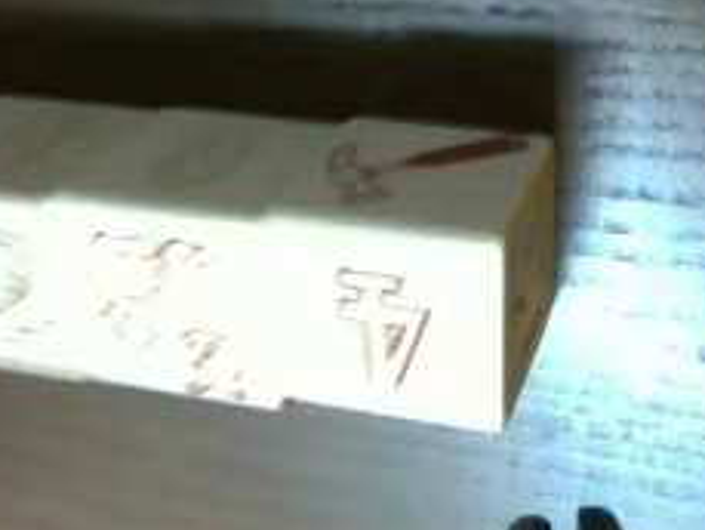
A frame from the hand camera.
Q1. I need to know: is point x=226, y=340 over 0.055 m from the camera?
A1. yes

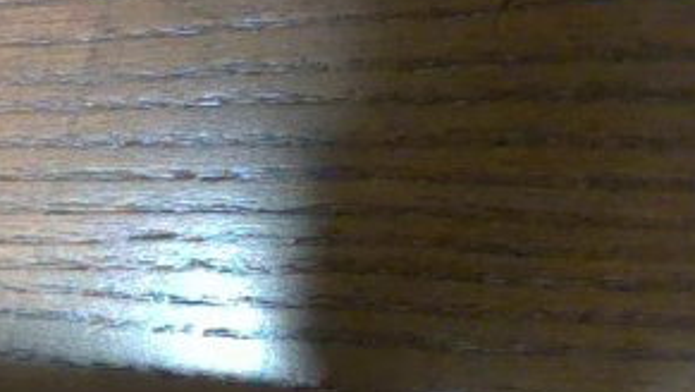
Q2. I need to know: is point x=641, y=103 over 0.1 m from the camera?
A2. no

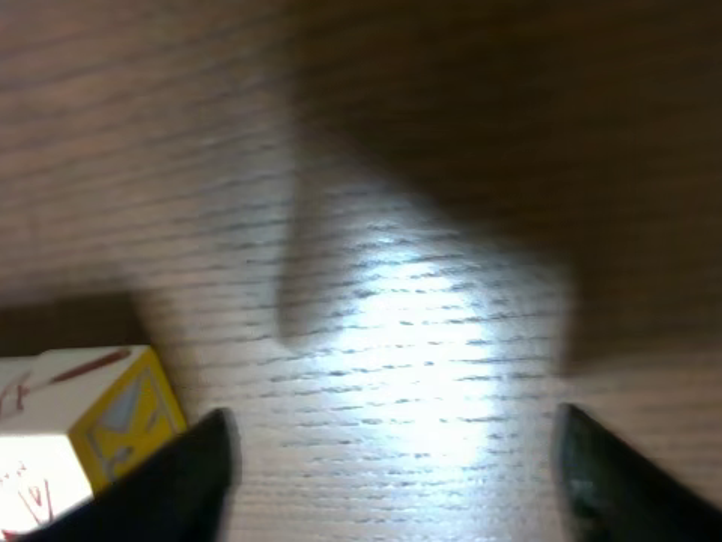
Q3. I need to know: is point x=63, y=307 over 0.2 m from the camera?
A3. no

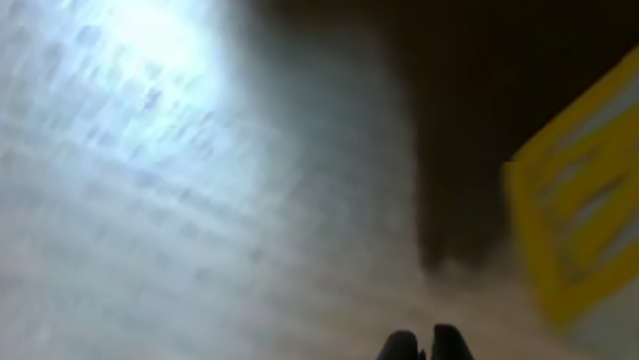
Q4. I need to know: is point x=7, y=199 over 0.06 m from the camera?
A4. yes

